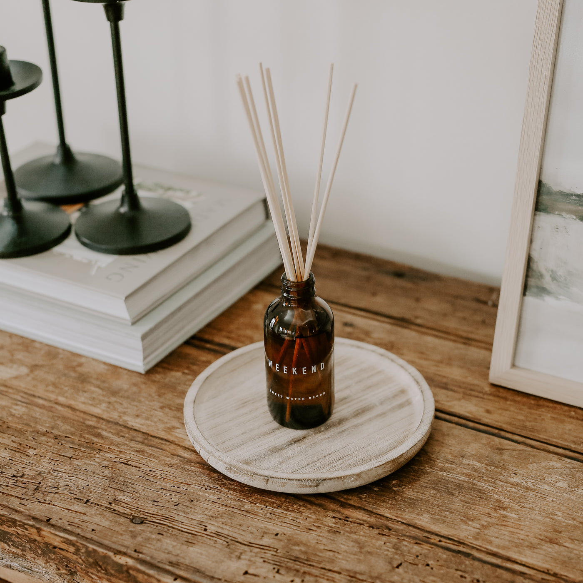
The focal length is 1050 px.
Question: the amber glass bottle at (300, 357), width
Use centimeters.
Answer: 5.0 centimeters

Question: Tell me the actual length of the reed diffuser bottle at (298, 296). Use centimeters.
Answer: 26.9 centimeters

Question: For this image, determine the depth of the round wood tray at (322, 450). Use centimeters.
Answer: 77.0 centimeters

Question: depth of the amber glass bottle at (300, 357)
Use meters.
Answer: 0.765 meters

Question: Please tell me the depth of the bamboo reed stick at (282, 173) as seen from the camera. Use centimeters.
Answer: 71.7 centimeters

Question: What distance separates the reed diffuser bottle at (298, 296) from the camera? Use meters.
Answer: 0.755 meters

